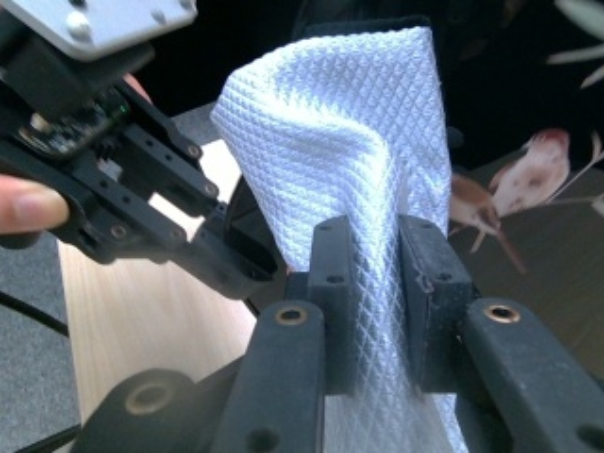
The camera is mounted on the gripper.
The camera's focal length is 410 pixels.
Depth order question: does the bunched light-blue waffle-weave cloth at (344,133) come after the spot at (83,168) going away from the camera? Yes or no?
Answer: no
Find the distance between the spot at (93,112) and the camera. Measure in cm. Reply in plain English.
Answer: The depth of the spot at (93,112) is 17.6 cm.
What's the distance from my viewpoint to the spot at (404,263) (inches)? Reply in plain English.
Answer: The distance between the lens and the spot at (404,263) is 3.5 in.
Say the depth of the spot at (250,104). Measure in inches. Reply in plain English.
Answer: The camera is separated from the spot at (250,104) by 3.9 in.
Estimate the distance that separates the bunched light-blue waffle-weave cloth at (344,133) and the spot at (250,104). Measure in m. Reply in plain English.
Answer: The distance from the bunched light-blue waffle-weave cloth at (344,133) to the spot at (250,104) is 0.023 m.
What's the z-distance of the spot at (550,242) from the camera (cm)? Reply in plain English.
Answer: The z-distance from the camera to the spot at (550,242) is 14.2 cm.
